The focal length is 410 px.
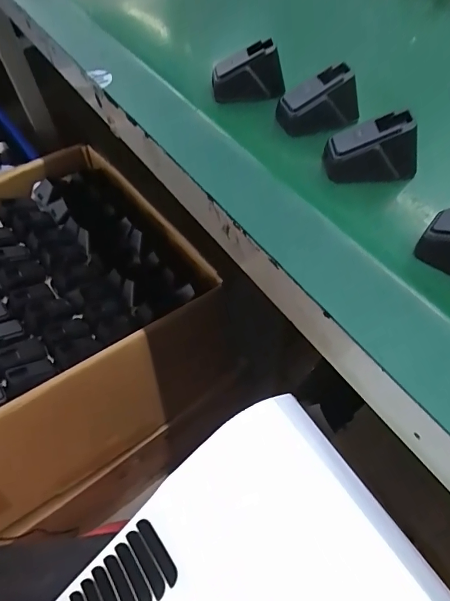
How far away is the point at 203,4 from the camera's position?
0.884 meters

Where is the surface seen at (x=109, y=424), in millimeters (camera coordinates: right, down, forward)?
(-183, 197, 656)

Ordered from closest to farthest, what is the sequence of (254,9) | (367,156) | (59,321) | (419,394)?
1. (419,394)
2. (367,156)
3. (59,321)
4. (254,9)

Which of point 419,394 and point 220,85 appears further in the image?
point 220,85

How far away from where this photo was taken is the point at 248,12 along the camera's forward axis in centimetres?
91.6

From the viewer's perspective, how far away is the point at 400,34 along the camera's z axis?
1.126m

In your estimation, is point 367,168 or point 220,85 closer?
point 367,168

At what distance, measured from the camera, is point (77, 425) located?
629mm

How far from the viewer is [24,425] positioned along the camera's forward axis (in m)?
0.579

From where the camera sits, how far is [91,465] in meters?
0.657

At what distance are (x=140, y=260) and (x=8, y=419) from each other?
32.6 cm

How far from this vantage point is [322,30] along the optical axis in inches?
40.98

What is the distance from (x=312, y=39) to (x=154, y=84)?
0.853 meters

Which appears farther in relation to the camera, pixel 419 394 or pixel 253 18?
pixel 253 18

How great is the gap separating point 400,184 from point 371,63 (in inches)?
40.53

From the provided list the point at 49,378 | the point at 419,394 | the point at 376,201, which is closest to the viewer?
the point at 419,394

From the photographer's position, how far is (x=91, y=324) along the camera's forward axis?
2.164 feet

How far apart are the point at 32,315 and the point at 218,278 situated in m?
0.296

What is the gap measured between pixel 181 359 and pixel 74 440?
0.202 metres

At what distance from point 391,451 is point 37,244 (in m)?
0.754

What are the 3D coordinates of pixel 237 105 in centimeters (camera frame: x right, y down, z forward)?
(1.2, -18.8, 40.1)

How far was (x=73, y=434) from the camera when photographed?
0.631 metres

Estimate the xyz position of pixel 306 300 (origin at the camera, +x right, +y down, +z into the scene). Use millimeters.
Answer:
(58, 0, 298)
